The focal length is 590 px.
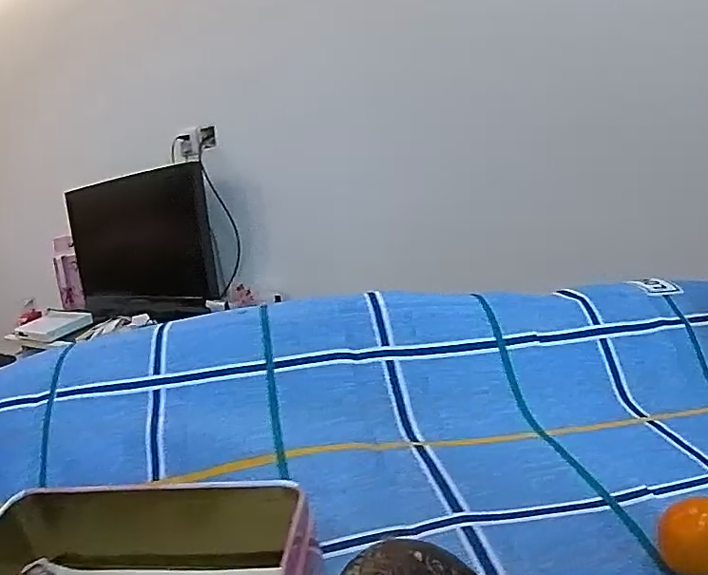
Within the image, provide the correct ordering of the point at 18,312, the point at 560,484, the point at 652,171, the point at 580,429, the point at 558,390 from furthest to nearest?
1. the point at 18,312
2. the point at 652,171
3. the point at 558,390
4. the point at 580,429
5. the point at 560,484

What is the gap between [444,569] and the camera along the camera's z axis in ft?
0.335

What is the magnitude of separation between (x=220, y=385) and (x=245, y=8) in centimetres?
164.1

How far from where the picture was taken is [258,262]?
1.859m

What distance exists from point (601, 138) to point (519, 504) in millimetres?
1183

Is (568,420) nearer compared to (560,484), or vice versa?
(560,484)

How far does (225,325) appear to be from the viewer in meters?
0.406

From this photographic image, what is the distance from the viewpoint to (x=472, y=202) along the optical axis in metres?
1.439

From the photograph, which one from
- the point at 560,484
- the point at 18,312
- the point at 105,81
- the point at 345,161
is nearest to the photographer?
the point at 560,484

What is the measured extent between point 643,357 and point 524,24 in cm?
114.4

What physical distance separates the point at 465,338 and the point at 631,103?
106.5cm

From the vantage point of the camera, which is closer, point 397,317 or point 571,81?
point 397,317

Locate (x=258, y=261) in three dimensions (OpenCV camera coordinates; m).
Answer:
(-0.301, -0.089, 1.859)

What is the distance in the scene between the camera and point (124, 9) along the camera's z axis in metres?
1.965

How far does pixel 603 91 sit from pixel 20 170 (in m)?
2.628

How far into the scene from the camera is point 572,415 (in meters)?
0.347

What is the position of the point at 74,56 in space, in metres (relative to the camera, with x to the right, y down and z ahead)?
(-1.188, -1.063, 2.184)

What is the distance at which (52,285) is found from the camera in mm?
2631

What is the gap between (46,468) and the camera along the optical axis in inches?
12.67

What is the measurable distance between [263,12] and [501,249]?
1.017 metres

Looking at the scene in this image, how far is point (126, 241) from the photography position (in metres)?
1.980

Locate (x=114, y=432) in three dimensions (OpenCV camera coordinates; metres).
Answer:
(-0.153, 0.083, 0.341)

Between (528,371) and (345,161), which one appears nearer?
(528,371)
